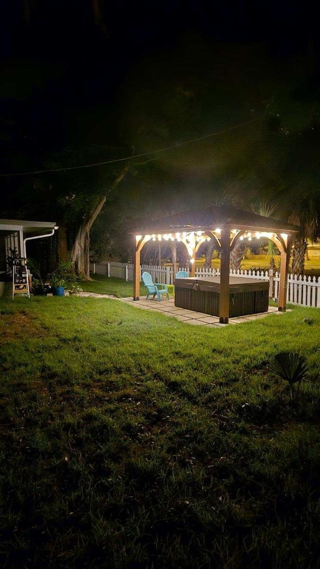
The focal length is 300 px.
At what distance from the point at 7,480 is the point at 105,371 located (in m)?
2.29

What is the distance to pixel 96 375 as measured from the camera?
176 inches

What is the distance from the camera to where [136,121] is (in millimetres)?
15805

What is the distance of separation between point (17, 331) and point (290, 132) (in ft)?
52.2

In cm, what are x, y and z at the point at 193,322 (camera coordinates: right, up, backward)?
(87, -99, -788)

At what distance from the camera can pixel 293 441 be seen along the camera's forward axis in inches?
115

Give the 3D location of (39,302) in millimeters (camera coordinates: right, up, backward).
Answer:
(-4207, -636, -10500)

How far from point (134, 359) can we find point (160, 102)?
13.6 metres

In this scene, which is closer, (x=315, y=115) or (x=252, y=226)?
(x=252, y=226)

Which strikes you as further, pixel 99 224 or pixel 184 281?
pixel 99 224

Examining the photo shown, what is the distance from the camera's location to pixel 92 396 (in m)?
3.89

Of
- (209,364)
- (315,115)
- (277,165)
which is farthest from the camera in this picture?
(277,165)

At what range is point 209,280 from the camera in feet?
30.7

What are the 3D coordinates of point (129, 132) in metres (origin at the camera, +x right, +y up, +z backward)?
(-1.72, 8.49, -16.86)

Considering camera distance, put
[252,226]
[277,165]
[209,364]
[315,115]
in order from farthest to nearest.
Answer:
[277,165], [315,115], [252,226], [209,364]

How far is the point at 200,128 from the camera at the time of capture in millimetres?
15188

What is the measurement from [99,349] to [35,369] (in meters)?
1.21

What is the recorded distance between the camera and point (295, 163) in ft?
52.1

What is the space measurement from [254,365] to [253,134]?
14.6 m

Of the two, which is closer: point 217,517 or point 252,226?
point 217,517

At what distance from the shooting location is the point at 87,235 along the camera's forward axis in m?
19.7

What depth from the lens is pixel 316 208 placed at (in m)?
12.9

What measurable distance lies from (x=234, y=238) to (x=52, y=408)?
20.4 feet
